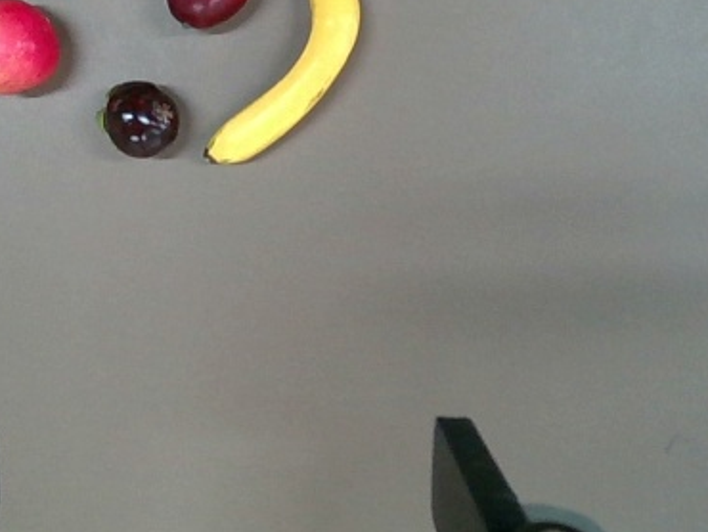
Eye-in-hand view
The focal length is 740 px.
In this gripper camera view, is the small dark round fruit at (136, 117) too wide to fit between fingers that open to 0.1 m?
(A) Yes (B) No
(B)

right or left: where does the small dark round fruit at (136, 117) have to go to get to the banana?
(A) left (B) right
(B)

